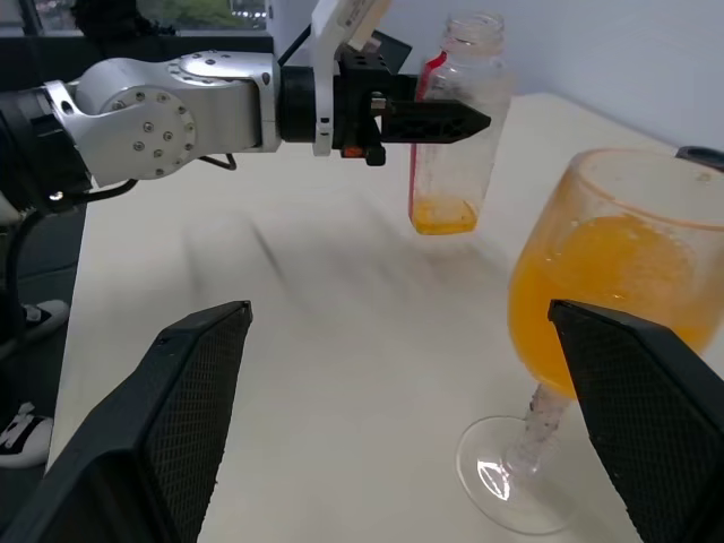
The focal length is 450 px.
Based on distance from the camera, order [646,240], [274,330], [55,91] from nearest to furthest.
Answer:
[646,240], [55,91], [274,330]

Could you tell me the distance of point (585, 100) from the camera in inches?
30.37

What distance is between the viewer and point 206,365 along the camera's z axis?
76 mm

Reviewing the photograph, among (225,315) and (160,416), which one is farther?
(225,315)

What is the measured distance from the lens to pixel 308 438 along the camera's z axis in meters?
0.253

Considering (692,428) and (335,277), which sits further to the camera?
(335,277)

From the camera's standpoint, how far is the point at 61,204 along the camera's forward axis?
0.255 meters

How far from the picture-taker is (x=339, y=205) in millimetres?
462

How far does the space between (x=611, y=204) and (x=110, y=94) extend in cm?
24.4

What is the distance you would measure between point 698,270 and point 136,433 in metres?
0.162

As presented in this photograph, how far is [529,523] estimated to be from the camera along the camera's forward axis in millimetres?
222

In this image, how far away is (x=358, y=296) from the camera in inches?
13.87

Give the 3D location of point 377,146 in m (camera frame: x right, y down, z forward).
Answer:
(0.011, -0.084, 0.296)

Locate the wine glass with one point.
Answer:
(600,283)

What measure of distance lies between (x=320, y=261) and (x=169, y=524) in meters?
0.327

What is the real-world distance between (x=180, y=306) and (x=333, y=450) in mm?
168

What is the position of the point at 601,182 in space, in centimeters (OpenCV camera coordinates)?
(8.5, -3.2, 15.6)

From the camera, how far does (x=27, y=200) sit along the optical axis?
24.6cm
